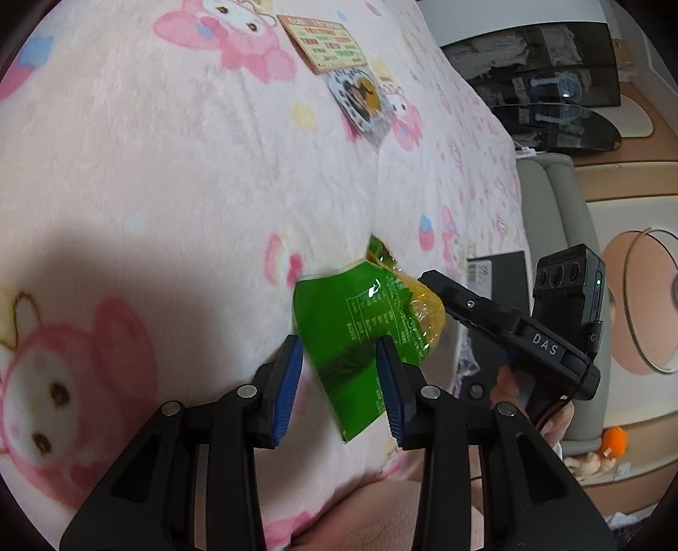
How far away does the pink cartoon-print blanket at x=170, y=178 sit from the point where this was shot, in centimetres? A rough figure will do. Approximately 7 centimetres.
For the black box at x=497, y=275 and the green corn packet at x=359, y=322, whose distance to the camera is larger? I think the black box.
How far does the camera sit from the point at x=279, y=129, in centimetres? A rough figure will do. Close to 10 centimetres.
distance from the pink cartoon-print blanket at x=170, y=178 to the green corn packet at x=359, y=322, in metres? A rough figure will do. Straight line: 0.10 metres.
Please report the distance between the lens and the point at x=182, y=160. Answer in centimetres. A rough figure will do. Estimated at 7 centimetres.
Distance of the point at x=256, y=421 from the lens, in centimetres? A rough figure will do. The point at x=256, y=421 sits about 7 centimetres away.
